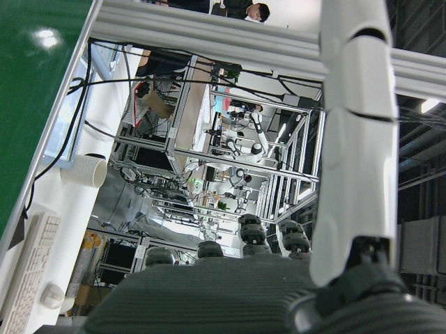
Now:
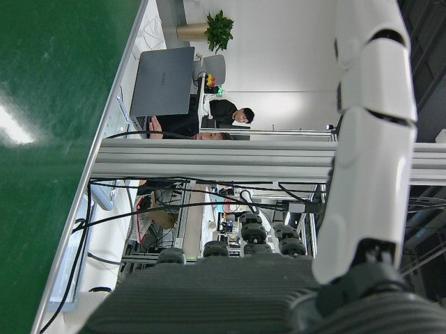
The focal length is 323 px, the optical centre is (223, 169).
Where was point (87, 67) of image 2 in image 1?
out of view
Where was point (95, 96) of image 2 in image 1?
out of view
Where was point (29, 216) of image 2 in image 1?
out of view
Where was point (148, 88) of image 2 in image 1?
out of view
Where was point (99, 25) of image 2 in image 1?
out of view
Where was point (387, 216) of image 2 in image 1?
moved
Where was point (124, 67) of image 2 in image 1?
out of view
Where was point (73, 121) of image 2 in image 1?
out of view
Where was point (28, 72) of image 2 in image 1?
out of view
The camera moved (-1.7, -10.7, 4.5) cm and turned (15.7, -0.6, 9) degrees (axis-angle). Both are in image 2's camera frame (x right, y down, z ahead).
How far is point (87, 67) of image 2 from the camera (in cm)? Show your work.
Match in image 1: out of view, so can't triangulate
Depth by eye ≈ 34.3 cm
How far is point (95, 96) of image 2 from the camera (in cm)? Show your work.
Match in image 1: out of view, so can't triangulate
Depth by eye ≈ 36.3 cm
